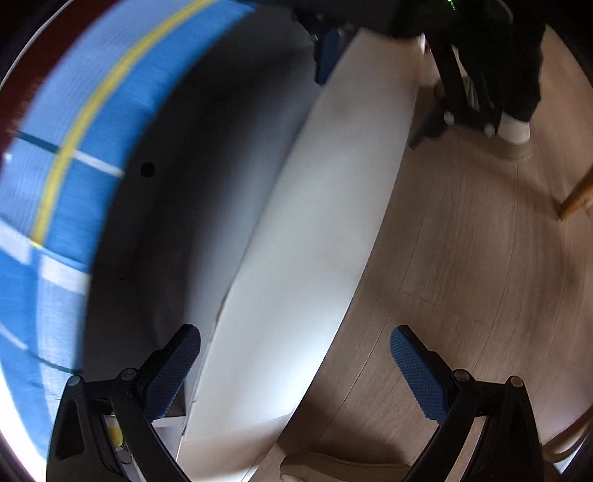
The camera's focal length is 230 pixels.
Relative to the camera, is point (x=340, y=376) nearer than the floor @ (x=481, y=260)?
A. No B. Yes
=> A.
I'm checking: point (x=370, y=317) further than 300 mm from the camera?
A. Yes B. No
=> A.
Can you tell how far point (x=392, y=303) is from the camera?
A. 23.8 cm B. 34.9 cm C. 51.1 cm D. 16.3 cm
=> B.
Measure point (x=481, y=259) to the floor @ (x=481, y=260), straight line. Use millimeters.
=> 1 mm
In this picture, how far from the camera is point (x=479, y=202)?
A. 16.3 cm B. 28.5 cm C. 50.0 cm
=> B.
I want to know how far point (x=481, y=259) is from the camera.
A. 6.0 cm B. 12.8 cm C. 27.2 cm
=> C.
